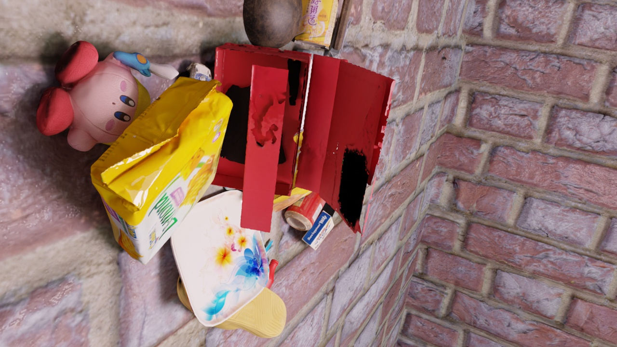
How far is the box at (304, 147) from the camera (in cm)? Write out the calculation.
Endpoints: (268, 47), (268, 231)
True size ≈ 26.0 cm
Apparent size = 231 - 47 = 184 px
Focal length ≈ 440 px
Depth = focal length × true size / apparent size = 440 × 26.0 / 184 = 62.2 cm
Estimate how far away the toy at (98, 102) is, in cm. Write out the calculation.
Endpoints: (124, 51), (79, 151)
True size ≈ 11.6 cm
Apparent size = √((124 - 79)² + (151 - 51)²) = 110 px
Depth = focal length × true size / apparent size = 440 × 11.6 / 110 = 46.4 cm
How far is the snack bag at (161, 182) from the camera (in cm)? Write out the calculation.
Endpoints: (229, 98), (111, 225)
True size ≈ 19.6 cm
Apparent size = √((229 - 111)² + (225 - 98)²) = 173 px
Depth = focal length × true size / apparent size = 440 × 19.6 / 173 = 49.8 cm
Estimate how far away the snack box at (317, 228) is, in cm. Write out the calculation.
Endpoints: (330, 215), (308, 244)
True size ≈ 8.8 cm
Apparent size = √((330 - 308)² + (244 - 215)²) = 36 px
Depth = focal length × true size / apparent size = 440 × 8.8 / 36 = 107.6 cm
